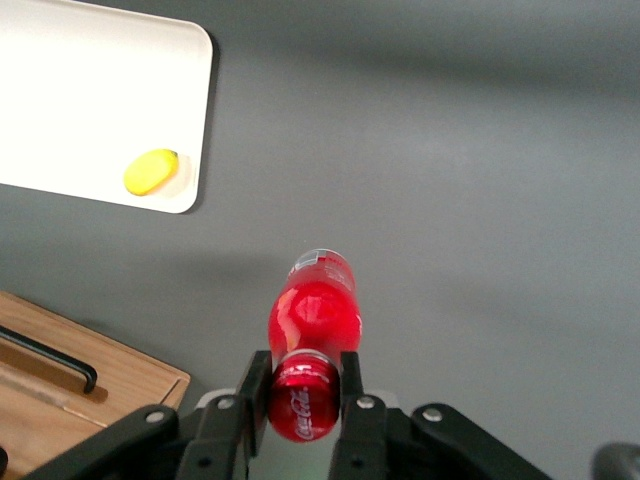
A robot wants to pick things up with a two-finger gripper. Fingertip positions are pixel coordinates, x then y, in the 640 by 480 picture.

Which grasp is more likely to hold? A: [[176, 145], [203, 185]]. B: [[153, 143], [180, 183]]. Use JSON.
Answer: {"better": "B", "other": "slips"}

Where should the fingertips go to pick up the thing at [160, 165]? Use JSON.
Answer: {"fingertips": [[136, 150], [172, 194]]}

